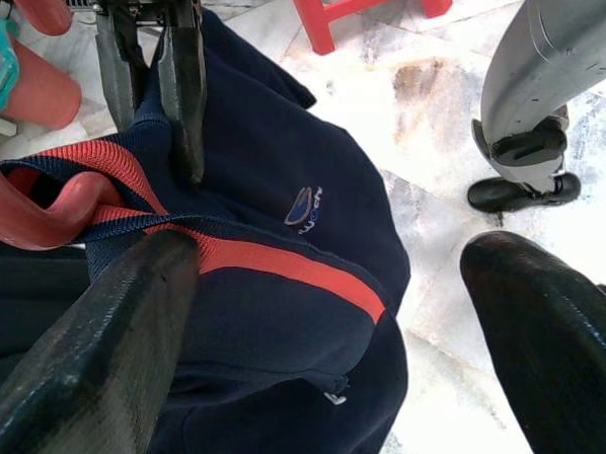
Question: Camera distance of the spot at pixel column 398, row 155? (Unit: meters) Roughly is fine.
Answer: 0.87

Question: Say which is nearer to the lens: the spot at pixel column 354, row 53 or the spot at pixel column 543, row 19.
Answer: spot at pixel column 543, row 19

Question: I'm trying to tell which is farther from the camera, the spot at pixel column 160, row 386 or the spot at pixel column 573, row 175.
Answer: spot at pixel column 573, row 175

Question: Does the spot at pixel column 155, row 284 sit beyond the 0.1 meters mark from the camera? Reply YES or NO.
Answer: NO

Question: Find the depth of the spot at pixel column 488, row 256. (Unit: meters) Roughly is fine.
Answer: 0.09

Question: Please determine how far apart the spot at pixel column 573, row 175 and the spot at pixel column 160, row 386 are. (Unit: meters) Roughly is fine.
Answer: 0.80

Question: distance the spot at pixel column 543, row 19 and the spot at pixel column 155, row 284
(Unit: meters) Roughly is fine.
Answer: 0.36

